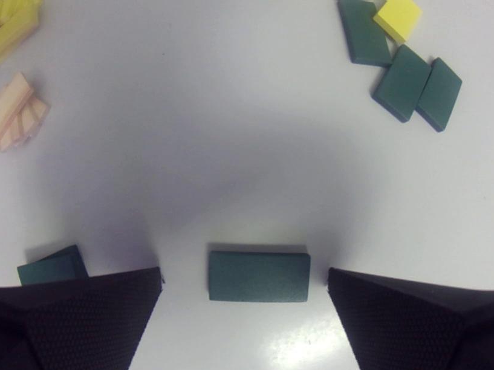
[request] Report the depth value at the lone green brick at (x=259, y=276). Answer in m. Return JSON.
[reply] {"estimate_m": 0.113}
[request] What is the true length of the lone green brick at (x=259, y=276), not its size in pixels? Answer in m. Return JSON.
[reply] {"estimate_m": 0.043}
